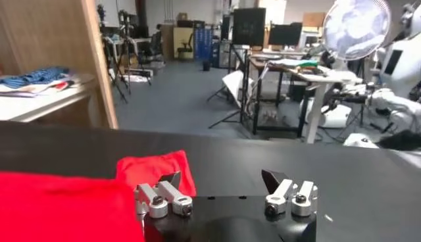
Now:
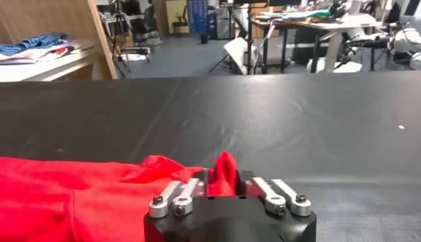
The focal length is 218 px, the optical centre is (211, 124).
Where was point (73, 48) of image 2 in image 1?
[73, 82]
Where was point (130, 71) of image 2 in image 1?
[131, 92]
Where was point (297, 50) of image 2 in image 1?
[292, 86]
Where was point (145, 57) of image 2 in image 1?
[146, 80]
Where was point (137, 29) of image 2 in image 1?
[143, 52]
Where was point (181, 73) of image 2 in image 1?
[180, 100]
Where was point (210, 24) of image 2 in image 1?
[213, 53]
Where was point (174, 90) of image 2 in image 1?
[150, 150]
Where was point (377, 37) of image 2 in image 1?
[357, 93]
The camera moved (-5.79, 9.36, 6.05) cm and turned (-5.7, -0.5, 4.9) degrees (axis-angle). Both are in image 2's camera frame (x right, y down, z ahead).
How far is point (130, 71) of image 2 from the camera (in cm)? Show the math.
Match in image 1: (131, 92)
Lens distortion: small
With the camera's turn undone = (131, 92) rotated by (5.7, 0.5, -4.9) degrees = (128, 77)
Shift in y = 77 - 71 = 6 px, too small to triangulate
Depth by eye ≈ 361.5 cm
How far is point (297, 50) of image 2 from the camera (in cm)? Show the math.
Match in image 1: (292, 86)
Lens distortion: small
With the camera's turn undone = (292, 86) rotated by (5.7, 0.5, -4.9) degrees = (292, 56)
Shift in y = 56 - 50 = 6 px, too small to triangulate
Depth by eye ≈ 345.4 cm
